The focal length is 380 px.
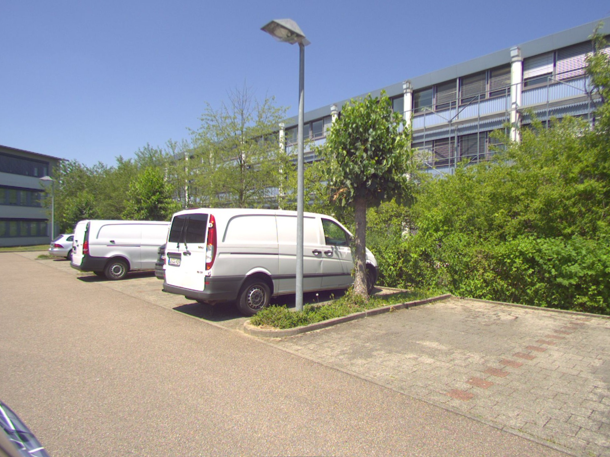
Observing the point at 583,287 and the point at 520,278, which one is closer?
the point at 583,287

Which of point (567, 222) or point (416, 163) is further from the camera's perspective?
point (567, 222)

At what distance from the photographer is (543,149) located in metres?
8.38

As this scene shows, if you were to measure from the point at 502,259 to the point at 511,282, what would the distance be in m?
0.48

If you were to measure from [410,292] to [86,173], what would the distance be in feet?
119

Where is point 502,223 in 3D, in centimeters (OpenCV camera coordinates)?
(447, -12, 860)

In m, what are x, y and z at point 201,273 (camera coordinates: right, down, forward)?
(-1.66, 0.70, 6.14)

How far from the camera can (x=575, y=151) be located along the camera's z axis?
7614mm

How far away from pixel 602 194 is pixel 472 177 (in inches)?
105

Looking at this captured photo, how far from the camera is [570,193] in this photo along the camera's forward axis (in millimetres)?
7438

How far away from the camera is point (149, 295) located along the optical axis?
9239 millimetres

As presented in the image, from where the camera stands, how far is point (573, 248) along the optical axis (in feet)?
22.3

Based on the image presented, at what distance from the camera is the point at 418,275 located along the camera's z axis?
929 cm

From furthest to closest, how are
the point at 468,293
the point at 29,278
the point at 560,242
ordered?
the point at 29,278 > the point at 468,293 > the point at 560,242

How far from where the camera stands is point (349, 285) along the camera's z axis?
8.42 m

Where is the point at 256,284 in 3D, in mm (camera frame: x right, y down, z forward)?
(-833, 950, 6617)

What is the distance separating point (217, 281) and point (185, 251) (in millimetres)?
909

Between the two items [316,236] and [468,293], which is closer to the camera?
[316,236]

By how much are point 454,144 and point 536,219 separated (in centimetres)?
1719

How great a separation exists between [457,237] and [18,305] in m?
10.3

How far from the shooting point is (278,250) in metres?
7.01

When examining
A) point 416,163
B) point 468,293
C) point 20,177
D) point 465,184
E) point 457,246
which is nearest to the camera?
point 416,163

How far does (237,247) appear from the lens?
20.9 feet
